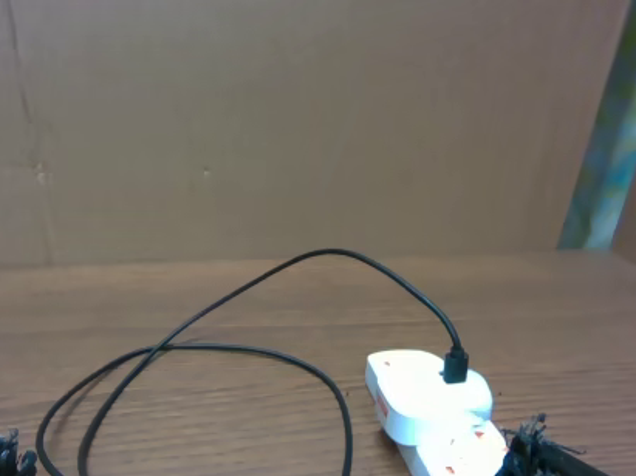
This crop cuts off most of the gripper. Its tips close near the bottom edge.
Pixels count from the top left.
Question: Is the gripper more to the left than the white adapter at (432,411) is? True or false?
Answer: True.

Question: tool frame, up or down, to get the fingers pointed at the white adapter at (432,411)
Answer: down

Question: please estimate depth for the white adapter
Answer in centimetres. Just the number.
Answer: 30.6

